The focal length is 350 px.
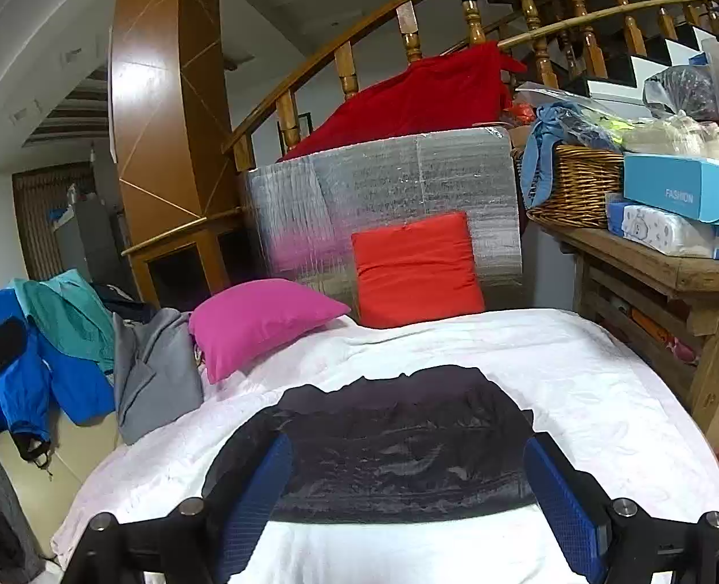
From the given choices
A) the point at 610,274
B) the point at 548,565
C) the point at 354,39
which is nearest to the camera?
the point at 548,565

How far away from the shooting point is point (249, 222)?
1.329 metres

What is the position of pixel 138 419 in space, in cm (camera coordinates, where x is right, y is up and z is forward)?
(-59.9, -30.8, 76.1)

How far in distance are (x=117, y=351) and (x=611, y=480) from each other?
117.7 centimetres

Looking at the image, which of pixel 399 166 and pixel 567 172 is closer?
pixel 567 172

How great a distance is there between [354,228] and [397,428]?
904 mm

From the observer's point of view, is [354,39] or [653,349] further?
[354,39]

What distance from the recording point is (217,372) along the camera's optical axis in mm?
795

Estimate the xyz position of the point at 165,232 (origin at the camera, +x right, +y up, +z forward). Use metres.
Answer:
(-0.714, 0.235, 1.149)

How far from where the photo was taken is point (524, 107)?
816 millimetres

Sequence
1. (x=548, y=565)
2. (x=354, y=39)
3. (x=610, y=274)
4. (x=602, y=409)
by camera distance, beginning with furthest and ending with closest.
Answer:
(x=354, y=39)
(x=610, y=274)
(x=602, y=409)
(x=548, y=565)

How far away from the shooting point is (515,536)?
1.082 feet

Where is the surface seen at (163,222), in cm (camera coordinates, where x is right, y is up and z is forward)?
(-73.2, 27.5, 116.0)

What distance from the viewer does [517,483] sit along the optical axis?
0.365 metres

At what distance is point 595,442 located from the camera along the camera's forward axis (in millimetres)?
433

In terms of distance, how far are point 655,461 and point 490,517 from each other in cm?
28.6

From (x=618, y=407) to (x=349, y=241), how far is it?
1.040 m

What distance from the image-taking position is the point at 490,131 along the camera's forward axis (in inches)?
42.00

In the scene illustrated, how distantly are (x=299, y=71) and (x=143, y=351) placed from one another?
44.42 inches

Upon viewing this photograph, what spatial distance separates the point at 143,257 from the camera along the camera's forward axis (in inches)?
47.24

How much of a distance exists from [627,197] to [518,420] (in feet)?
1.976

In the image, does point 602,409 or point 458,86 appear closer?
point 602,409

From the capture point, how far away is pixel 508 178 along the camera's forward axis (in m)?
1.110
